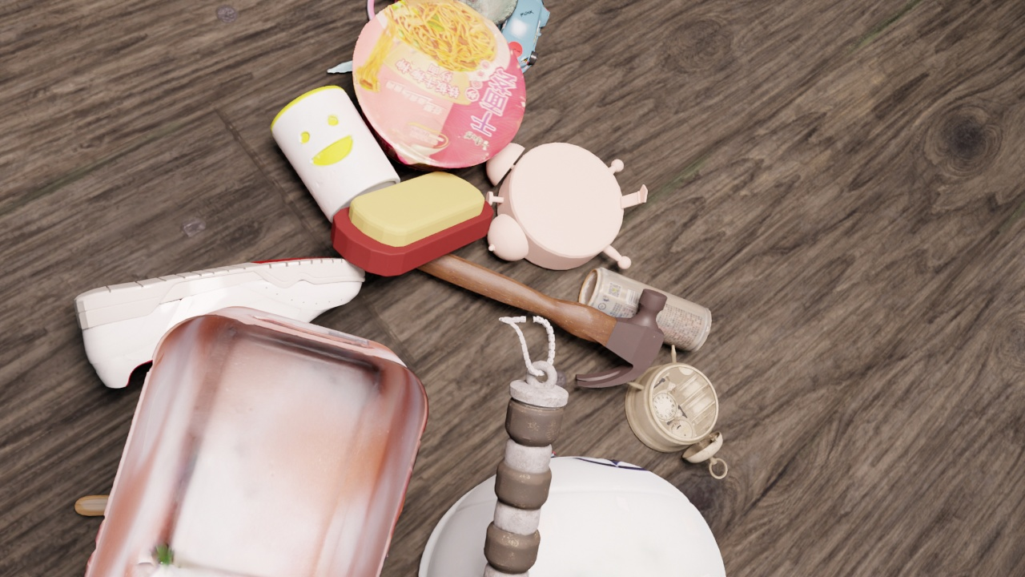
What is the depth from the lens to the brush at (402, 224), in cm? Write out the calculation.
Opposite edges: (337, 252), (479, 190)
True span across the line of sight: about 14.7 cm
Span in pixels = sqrt((479 - 337)^2 + (252 - 190)^2) = 155 px
Focal length: about 730 px
Distance from the camera = focal length * true span / span in pixels = 730 * 14.7 / 155 = 69.2 cm
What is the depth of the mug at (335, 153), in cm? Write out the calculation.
Opposite edges: (298, 96), (360, 195)
True span across the line of sight: about 11.3 cm
Span in pixels = sqrt((360 - 298)^2 + (195 - 96)^2) = 117 px
Distance from the camera = focal length * true span / span in pixels = 730 * 11.3 / 117 = 70.5 cm
